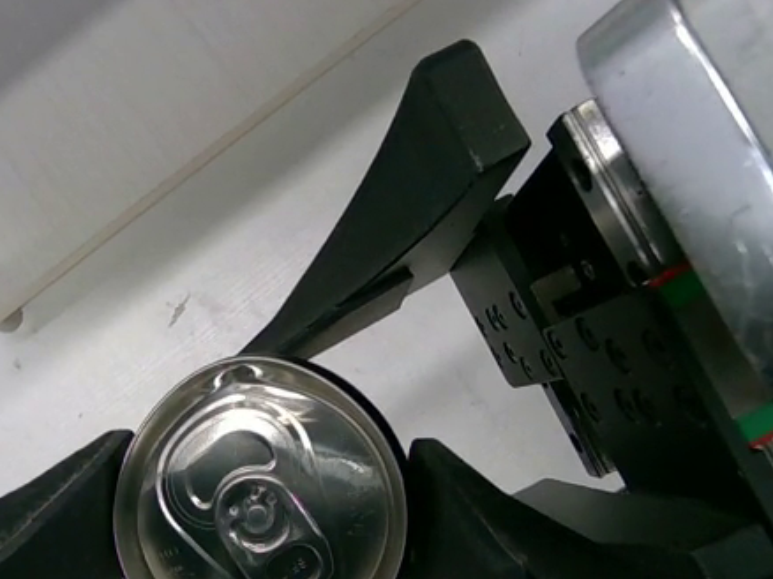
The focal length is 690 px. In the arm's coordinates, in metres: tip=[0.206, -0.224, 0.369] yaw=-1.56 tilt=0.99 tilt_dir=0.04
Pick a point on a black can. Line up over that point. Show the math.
Black can: at (260, 516)
Going straight down, the gripper lands at: (274, 445)
Gap right in the image ≈ 0.000 m
Gap up in the image ≈ -0.012 m
Image right, in the arm's axes = (cos(yaw), sin(yaw)) = (cos(-1.56), sin(-1.56)) = (0.011, -1.000)
Image up, in the arm's axes = (-sin(yaw), cos(yaw)) = (1.000, 0.011)
Move = gap right * image right + gap up * image up = 0.000 * (0.011, -1.000) + (-0.012) * (1.000, 0.011) = (-0.012, 0.000) m
New position = tip + move = (0.206, -0.224) + (-0.012, 0.000) = (0.194, -0.224) m
Distance to move = sqrt((-0.012)^2 + 0.000^2) = 0.012 m
Lined up before moving (within 0.02 m)? 0.012 < 0.02, so yes
